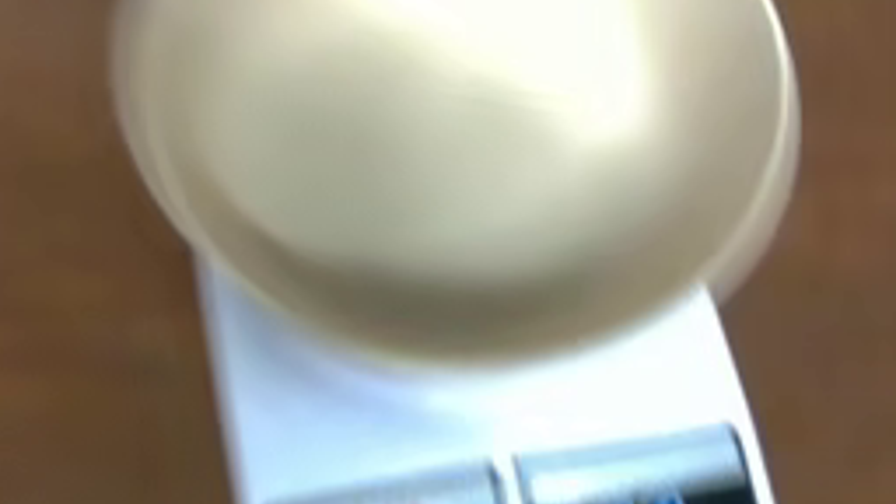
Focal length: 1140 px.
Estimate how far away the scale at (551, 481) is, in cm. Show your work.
Real span ≈ 15.3 cm
Edges: (236, 485), (764, 475)
Apparent span = √((764 − 236)² + (485 − 475)²) = 528 px
Depth = focal length × real span / apparent span = 1140 × 15.3 / 528 = 33.0 cm
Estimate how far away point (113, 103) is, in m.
0.38
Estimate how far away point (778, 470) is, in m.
0.35
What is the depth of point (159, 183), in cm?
26.1
